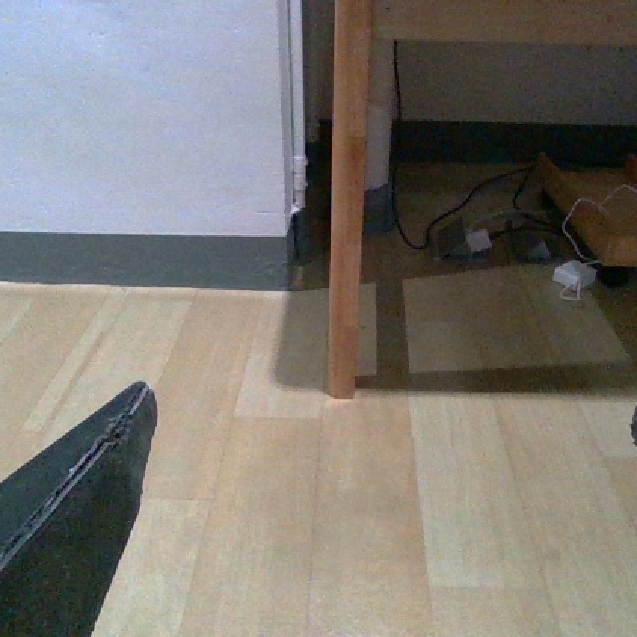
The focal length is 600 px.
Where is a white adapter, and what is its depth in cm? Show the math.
Position in the image: (574, 275)
Edge pixels: (556, 266), (590, 283)
Apparent size = sqrt((590 - 556)^2 + (283 - 266)^2) = 38 px
Actual size ≈ 7.0 cm
Distance from the camera = focal length * actual size / apparent size = 600 * 7.0 / 38 = 110.5 cm
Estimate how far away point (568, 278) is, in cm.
114.7
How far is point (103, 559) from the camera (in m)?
0.08
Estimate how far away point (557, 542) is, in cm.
66.7
